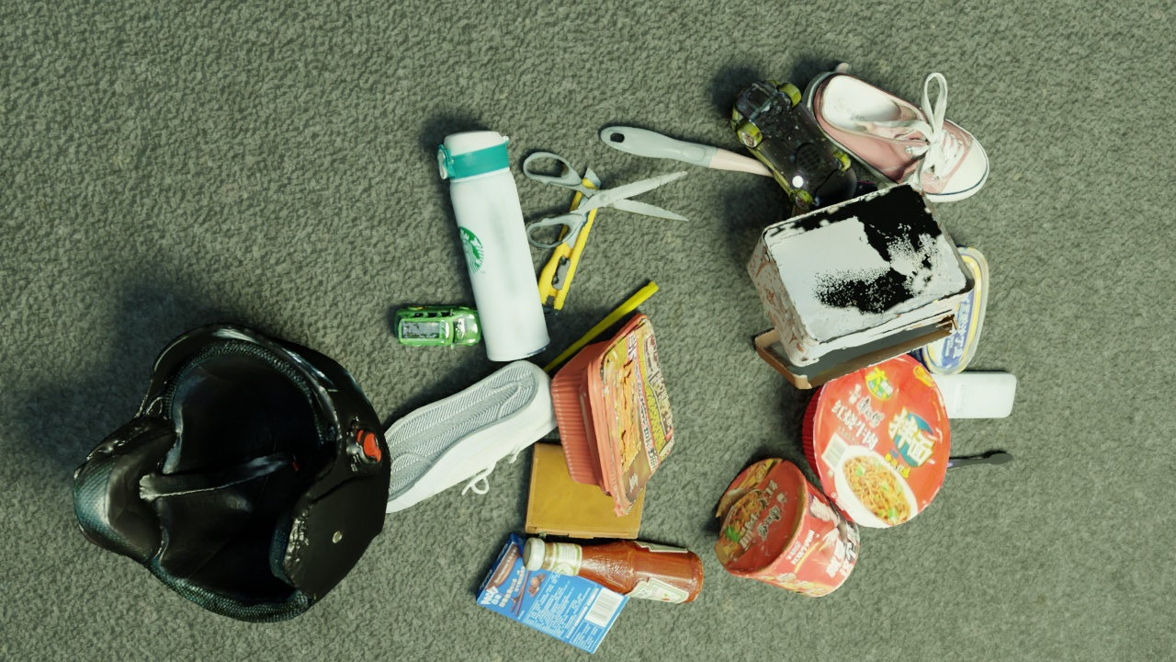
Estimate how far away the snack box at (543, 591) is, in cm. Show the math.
Edge pixels: (492, 565), (608, 631)
True size across the view ≈ 15.3 cm
Size in pixels = √((608 - 492)² + (631 - 565)²) = 133 px
Focal length ≈ 840 px
Distance = focal length · true size / size in pixels = 840 · 15.3 / 133 = 96.6 cm
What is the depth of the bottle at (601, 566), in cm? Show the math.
Edge pixels: (523, 549), (703, 579)
True size across the view ≈ 20.3 cm
Size in pixels = √((703 - 523)² + (579 - 549)²) = 182 px
Distance = focal length · true size / size in pixels = 840 · 20.3 / 182 = 93.7 cm
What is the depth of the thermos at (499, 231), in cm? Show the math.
Edge pixels: (469, 131), (515, 360)
True size across the view ≈ 23.1 cm
Size in pixels = √((515 - 469)² + (360 - 131)²) = 234 px
Distance = focal length · true size / size in pixels = 840 · 23.1 / 234 = 82.9 cm
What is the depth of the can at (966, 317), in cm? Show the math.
Edge pixels: (981, 252), (934, 374)
True size across the view ≈ 14.6 cm
Size in pixels = √((981 - 934)² + (374 - 252)²) = 131 px
Distance = focal length · true size / size in pixels = 840 · 14.6 / 131 = 93.6 cm
